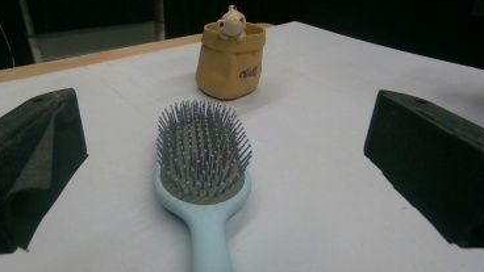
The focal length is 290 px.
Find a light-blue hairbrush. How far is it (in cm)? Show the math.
Location: (204, 170)
Edge pixels: (153, 185), (251, 189)
Span in pixels = √((251 - 153)² + (189 - 185)²) = 98 px
Physical span ≈ 6.7 cm
Distance from the camera = focal length × physical span / span in pixels = 290 × 6.7 / 98 = 19.8 cm
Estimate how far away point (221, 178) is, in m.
0.191
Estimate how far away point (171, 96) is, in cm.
34.5
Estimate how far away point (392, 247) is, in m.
0.185
